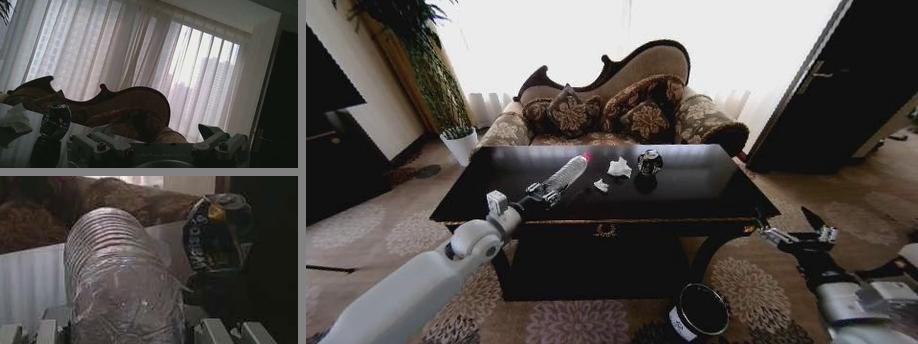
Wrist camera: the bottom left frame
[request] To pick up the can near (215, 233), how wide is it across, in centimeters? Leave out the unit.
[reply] 8.8
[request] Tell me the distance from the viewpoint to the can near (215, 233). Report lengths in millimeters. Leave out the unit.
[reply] 535
